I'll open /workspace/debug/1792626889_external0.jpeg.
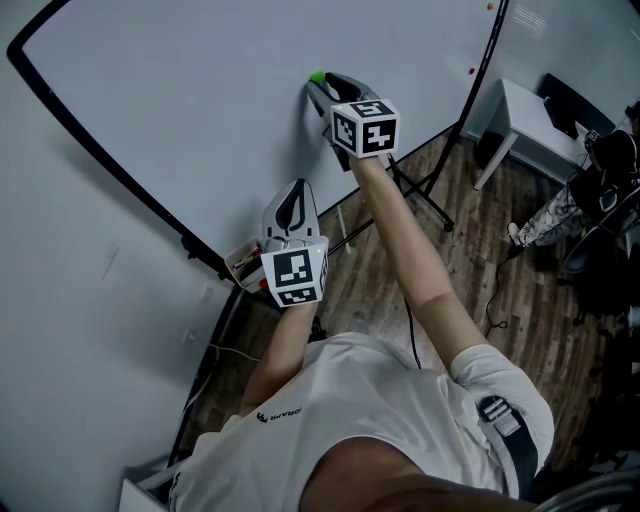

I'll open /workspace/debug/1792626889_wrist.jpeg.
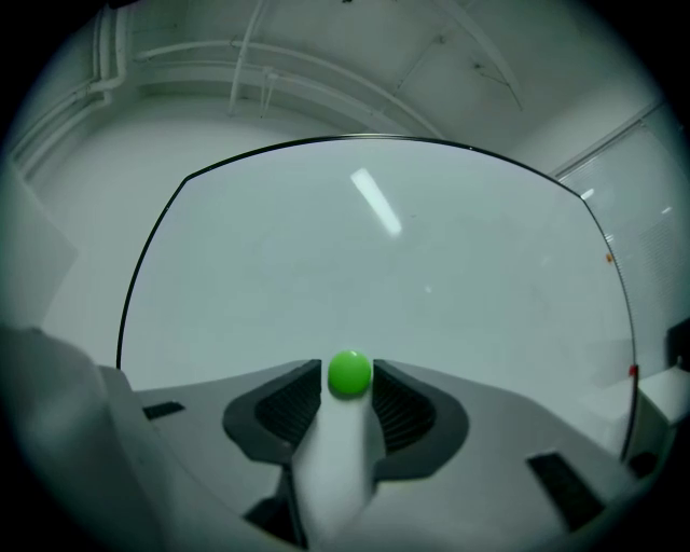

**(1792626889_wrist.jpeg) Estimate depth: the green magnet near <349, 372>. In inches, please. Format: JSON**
{"value_in": 4.4}

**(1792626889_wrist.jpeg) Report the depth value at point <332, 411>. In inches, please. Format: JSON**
{"value_in": 4.0}

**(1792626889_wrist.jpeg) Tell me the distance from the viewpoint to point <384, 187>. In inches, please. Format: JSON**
{"value_in": 7.2}

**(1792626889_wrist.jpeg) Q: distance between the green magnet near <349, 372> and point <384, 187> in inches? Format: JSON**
{"value_in": 7.9}

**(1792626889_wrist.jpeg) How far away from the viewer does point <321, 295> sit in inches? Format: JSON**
{"value_in": 5.4}

